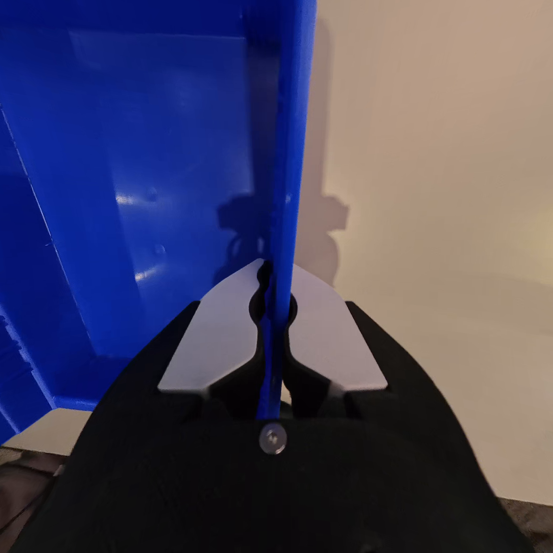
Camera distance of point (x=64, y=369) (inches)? It's about 8.4 in away.
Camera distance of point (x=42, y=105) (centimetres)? Depth: 15.1 cm.
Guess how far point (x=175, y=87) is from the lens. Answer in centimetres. Roughly 14.0 cm from the viewpoint.
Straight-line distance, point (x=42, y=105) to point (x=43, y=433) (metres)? They're about 0.427 m apart.
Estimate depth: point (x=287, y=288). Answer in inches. It's roughly 3.7 in from the lens.
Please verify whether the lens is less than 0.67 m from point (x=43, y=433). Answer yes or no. yes
